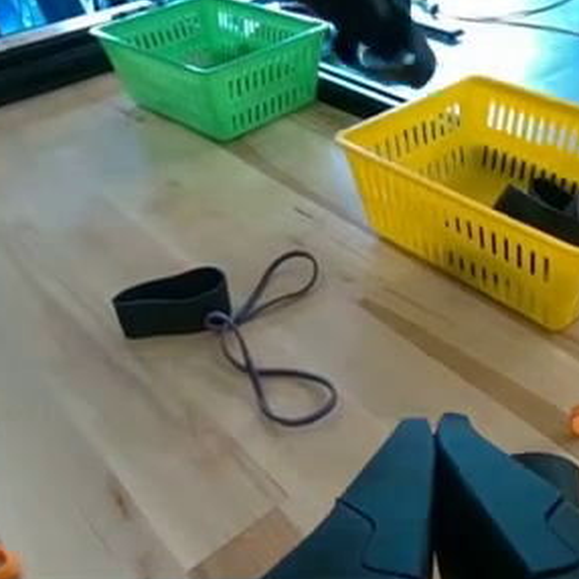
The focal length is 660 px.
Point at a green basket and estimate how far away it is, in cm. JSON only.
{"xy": [233, 86], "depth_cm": 43.6}
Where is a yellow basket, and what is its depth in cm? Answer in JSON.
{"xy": [486, 136], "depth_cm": 39.5}
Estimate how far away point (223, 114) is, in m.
0.445
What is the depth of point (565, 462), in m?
0.227
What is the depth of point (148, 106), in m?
0.505
